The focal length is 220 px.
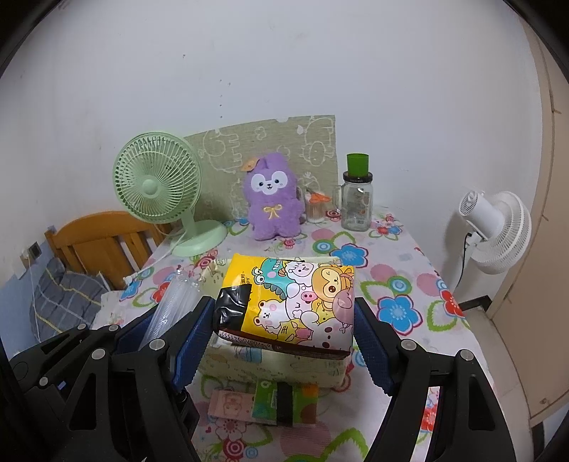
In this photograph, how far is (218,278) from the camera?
0.332 metres

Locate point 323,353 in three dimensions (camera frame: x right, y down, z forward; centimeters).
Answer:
(1.9, 5.1, 9.2)

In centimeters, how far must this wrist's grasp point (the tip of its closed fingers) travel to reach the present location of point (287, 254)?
36.0

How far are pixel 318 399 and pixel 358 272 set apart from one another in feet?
0.841

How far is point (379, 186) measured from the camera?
607 mm

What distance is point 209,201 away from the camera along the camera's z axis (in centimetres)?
65.5

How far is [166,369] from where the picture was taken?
61mm

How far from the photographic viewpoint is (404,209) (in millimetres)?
641

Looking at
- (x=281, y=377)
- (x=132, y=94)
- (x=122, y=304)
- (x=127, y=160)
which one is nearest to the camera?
(x=281, y=377)

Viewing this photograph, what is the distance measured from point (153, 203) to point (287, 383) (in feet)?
1.392

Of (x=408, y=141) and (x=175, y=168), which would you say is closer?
(x=175, y=168)

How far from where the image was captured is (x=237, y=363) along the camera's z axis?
0.680 feet

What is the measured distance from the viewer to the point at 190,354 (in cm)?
7.4

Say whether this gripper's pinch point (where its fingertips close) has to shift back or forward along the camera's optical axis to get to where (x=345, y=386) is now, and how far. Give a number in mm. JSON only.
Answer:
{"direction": "forward", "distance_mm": 100}

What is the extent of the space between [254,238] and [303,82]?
0.441 metres

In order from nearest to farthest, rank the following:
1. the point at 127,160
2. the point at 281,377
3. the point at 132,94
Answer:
the point at 281,377 → the point at 127,160 → the point at 132,94

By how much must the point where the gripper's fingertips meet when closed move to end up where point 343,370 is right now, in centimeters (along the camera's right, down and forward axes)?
(6.4, 9.8, 6.9)

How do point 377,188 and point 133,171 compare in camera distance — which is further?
point 377,188

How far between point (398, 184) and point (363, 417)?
0.626m

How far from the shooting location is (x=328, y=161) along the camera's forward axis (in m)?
0.579

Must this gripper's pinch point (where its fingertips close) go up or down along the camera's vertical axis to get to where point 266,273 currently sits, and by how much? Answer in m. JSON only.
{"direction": "up", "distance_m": 0.020}

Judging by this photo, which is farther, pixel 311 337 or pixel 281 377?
pixel 281 377

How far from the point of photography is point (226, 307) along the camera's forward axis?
4.34 inches

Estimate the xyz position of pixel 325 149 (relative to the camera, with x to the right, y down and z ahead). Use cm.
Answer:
(11.8, -26.1, 56.0)

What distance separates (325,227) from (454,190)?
518mm

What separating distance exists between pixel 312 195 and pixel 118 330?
523 millimetres

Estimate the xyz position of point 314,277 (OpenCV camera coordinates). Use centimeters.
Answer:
(1.7, 1.8, 11.2)
